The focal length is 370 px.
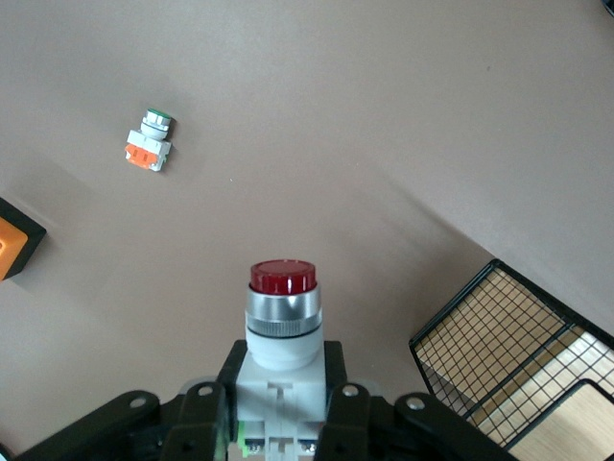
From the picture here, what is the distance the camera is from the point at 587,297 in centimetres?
46.7

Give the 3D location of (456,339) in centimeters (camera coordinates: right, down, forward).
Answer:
(17.1, 12.2, 43.2)

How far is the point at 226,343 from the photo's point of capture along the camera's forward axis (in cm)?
49.8

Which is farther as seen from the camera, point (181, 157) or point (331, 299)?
point (331, 299)

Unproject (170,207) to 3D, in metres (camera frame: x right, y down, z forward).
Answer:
(-0.170, -0.033, 0.452)

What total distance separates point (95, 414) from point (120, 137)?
40.0 cm

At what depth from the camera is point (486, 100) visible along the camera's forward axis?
411mm

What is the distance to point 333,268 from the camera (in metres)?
0.467

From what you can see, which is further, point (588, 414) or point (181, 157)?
point (181, 157)

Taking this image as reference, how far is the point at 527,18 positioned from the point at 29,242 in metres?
0.619

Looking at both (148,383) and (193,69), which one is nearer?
(193,69)

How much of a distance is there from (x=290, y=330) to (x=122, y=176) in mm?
397

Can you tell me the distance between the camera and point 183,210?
45.2cm

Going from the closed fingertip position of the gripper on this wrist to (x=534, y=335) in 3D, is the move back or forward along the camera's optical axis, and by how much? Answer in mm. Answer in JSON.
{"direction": "forward", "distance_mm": 180}

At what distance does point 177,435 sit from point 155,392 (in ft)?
1.646

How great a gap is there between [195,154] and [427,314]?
0.351m

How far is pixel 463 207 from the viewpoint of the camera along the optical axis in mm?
443

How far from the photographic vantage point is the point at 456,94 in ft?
1.346

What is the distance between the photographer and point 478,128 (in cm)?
41.9

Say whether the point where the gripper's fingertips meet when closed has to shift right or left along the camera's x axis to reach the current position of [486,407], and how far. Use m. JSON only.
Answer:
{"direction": "right", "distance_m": 0.172}

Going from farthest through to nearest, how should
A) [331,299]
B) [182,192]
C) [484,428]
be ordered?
[331,299], [182,192], [484,428]

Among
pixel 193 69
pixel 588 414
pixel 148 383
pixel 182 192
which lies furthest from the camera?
pixel 148 383

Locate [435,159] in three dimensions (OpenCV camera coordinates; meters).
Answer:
(0.145, -0.086, 0.429)

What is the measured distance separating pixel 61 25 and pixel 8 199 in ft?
0.712

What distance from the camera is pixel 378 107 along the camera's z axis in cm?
41.6

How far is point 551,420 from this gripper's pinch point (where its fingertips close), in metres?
0.258

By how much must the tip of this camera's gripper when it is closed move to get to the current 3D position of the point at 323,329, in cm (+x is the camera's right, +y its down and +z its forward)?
(2.8, 6.3, 32.5)
